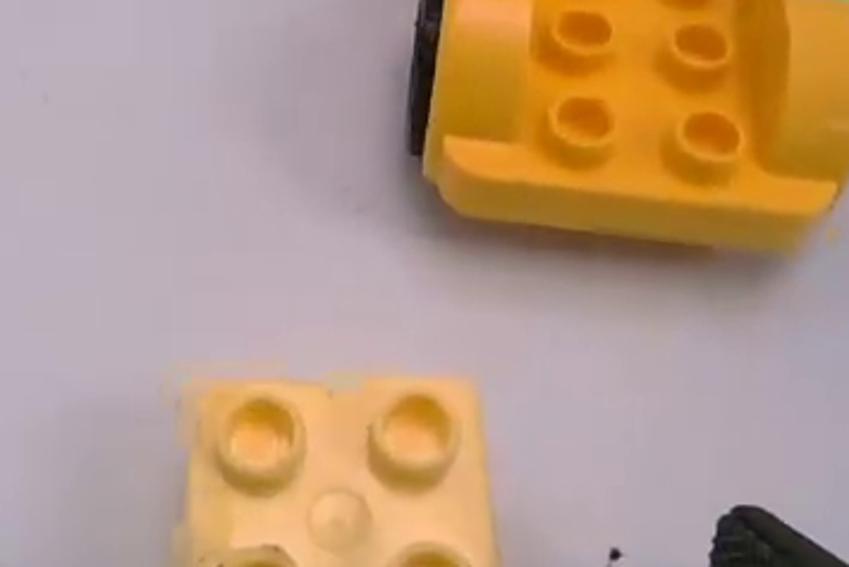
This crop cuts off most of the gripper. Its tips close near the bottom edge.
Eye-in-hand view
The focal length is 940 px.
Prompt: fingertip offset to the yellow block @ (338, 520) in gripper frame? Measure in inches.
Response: Left by 0.0 in, then up by 0.2 in, then forward by 0.0 in.

